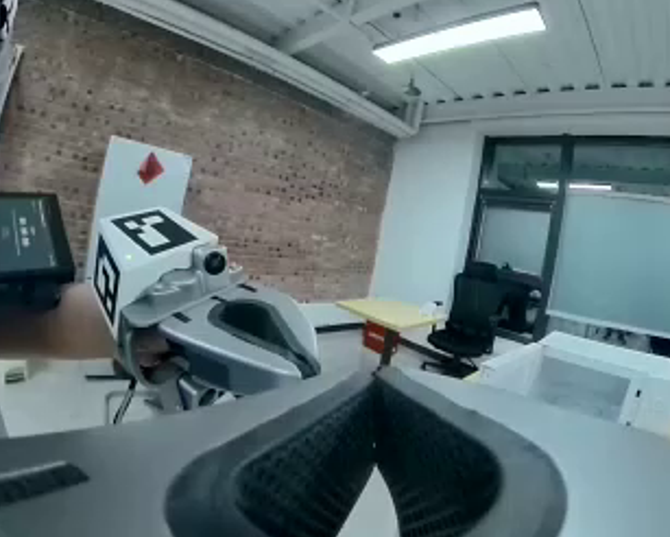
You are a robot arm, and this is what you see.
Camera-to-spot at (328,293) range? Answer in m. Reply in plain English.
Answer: From where the picture was taken, the spot at (328,293) is about 3.91 meters away.
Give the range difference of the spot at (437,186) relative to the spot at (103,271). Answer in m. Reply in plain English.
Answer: Along the optical axis, the spot at (437,186) lies beyond the spot at (103,271) by 3.39 meters.
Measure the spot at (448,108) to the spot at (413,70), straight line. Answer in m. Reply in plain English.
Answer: The distance from the spot at (448,108) to the spot at (413,70) is 0.77 meters.
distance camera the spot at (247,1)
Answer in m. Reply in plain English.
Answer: The distance between the camera and the spot at (247,1) comes out to 2.13 meters.
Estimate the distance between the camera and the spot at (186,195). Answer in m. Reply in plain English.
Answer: From where the picture was taken, the spot at (186,195) is about 2.65 meters away.
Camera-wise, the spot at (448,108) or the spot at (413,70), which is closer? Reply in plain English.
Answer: Of the spot at (448,108) and the spot at (413,70), the one in front from the camera's view is the spot at (413,70).
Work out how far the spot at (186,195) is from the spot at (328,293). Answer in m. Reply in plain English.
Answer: Between the spot at (186,195) and the spot at (328,293), the distance is 1.93 meters.
